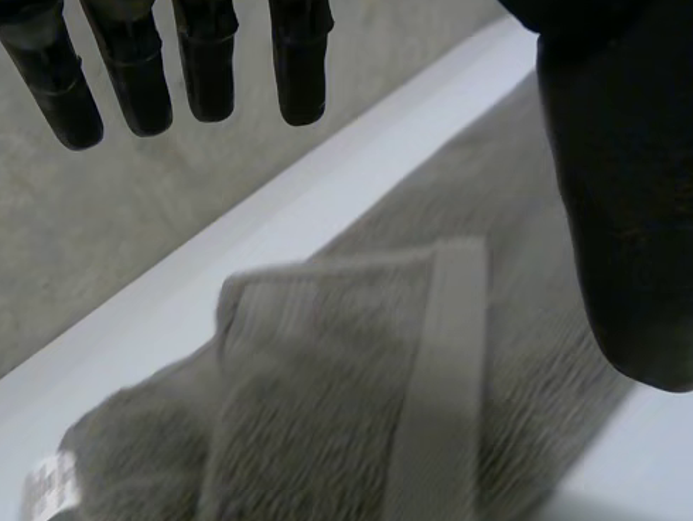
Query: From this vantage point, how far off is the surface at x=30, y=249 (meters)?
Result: Around 0.543 meters.
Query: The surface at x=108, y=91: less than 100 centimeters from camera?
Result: Yep.
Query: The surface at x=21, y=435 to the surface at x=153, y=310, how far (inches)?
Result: Around 5.6 inches.
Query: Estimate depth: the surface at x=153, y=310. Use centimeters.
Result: Around 46.2 centimeters.
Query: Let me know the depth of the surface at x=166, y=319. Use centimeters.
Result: Around 42.3 centimeters.
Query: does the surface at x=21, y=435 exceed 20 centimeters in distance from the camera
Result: Yep.
